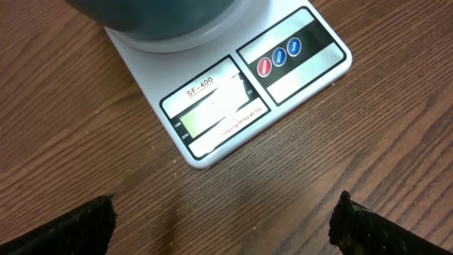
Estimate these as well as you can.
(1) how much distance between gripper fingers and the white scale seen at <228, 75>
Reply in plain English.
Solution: Approximately 11.2 centimeters.
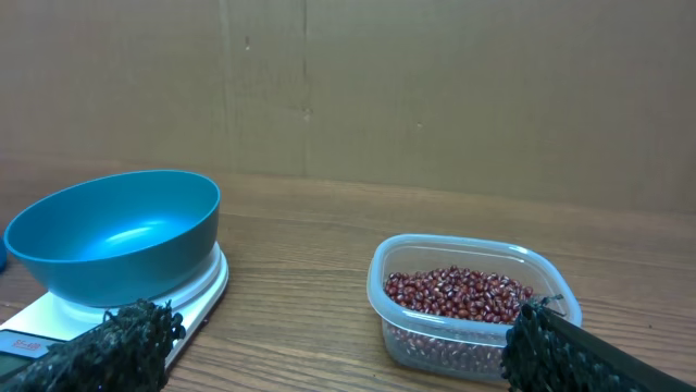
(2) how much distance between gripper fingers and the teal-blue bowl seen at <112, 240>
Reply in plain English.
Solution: Approximately 36.8 centimeters.
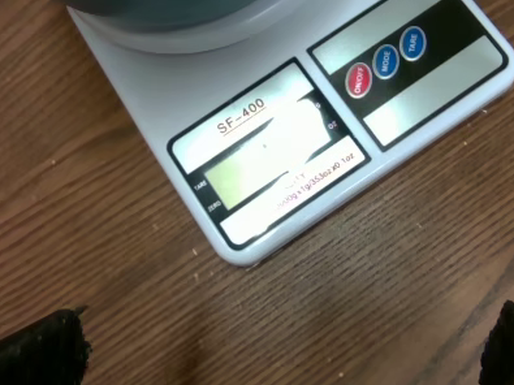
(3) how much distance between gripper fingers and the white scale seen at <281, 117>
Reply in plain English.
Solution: Approximately 10.4 centimeters.
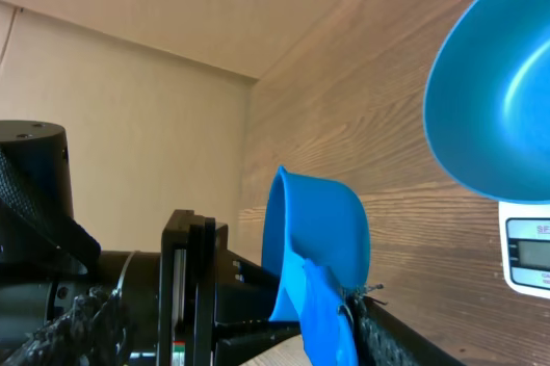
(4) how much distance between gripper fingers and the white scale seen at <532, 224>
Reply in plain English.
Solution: Approximately 29.8 centimeters.
